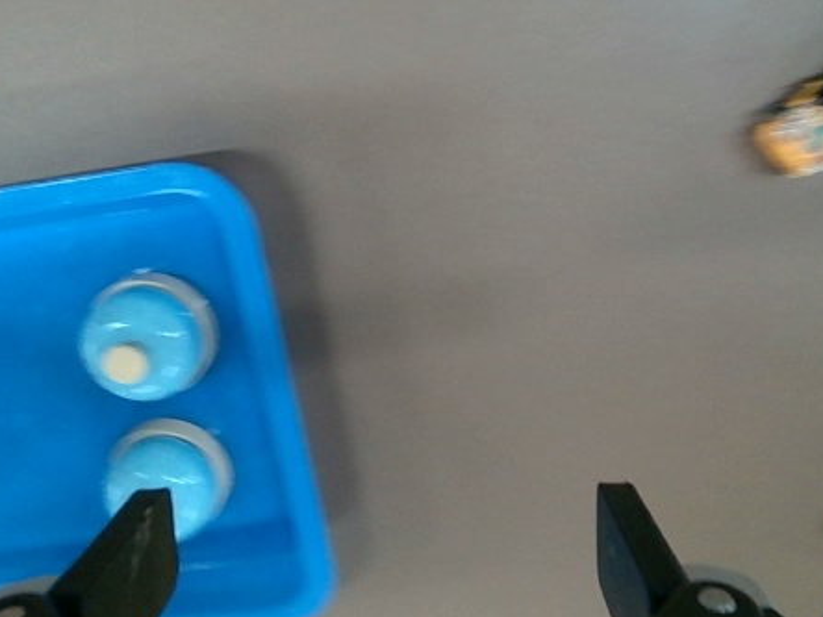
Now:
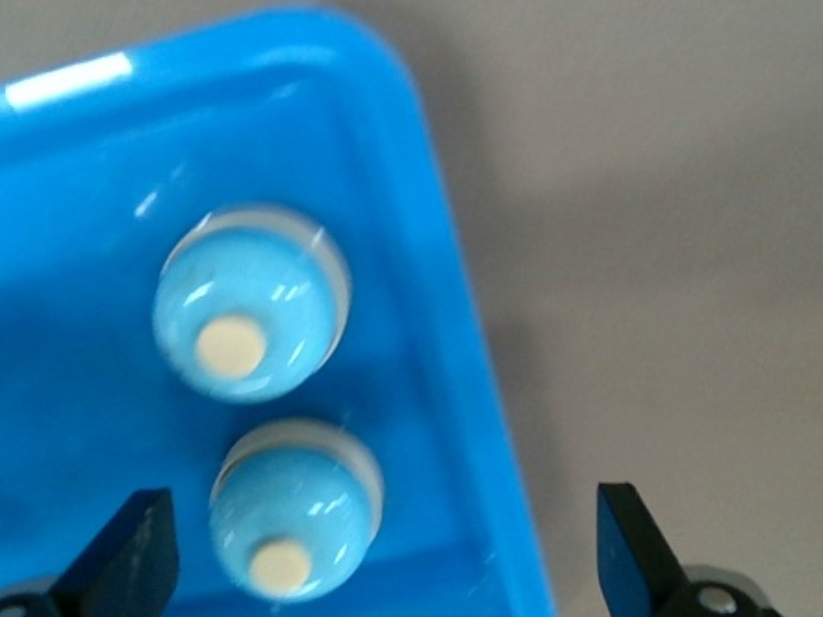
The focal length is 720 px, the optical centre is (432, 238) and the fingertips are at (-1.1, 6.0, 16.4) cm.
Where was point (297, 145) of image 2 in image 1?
[189, 240]
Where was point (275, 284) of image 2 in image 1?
[160, 328]
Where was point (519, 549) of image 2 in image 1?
[315, 530]
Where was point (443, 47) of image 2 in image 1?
[287, 188]
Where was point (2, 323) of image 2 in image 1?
out of view
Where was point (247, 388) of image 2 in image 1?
[137, 391]
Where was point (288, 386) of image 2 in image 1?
[164, 394]
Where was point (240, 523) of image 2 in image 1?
[125, 485]
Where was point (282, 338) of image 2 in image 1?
[162, 363]
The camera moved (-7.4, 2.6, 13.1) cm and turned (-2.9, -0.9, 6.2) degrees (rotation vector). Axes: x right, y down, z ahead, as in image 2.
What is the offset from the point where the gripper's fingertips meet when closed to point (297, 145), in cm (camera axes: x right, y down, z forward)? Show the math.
Match in image 1: (189, 240)
Lens distortion: small
With the camera's turn undone = (189, 240) rotated by (2.9, 0.9, -6.2) degrees = (201, 229)
Parallax in x = 201 - 297 = -96 px
Pixels from centre = 201 - 432 = -231 px
Depth = (focal length * move right - pixels from centre * move ahead) / parallax = (720 * (-7.4) - (-231) * 13.1) / (-96) = (-5328 - (-3026.1)) / (-96) = -2301.9 / (-96) = 24.0 cm
Right of the camera = (x - centre x) * depth / focal length = (297 - 432) * 24.0 / 720 = -4.5 cm
Down from the camera = (y - centre y) * depth / focal length = (145 - 238) * 24.0 / 720 = -3.1 cm
From the fingertips = (right, down, depth) - fingertips = (-4.5, -3.1, 24.0) - (-1.1, 6.0, 16.4) = (-3.4, -9.1, 7.6) cm
Between the fingers? no
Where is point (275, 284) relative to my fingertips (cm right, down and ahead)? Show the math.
Match in image 1: (160, 328)
Lens distortion: small
With the camera's turn undone = (160, 328) rotated by (2.9, 0.9, -6.2) degrees = (184, 319)
Parallax in x = 184 - 275 = -91 px
Pixels from centre = 184 - 432 = -248 px
Depth = (focal length * move right - pixels from centre * move ahead) / parallax = (720 * (-7.4) - (-248) * 13.1) / (-91) = (-5328 - (-3248.8)) / (-91) = -2079.2 / (-91) = 22.8 cm
Right of the camera = (x - centre x) * depth / focal length = (275 - 432) * 22.8 / 720 = -5.0 cm
Down from the camera = (y - centre y) * depth / focal length = (284 - 238) * 22.8 / 720 = 1.5 cm
From the fingertips = (right, down, depth) - fingertips = (-5.0, 1.5, 22.8) - (-1.1, 6.0, 16.4) = (-3.9, -4.5, 6.4) cm
Between the fingers? no
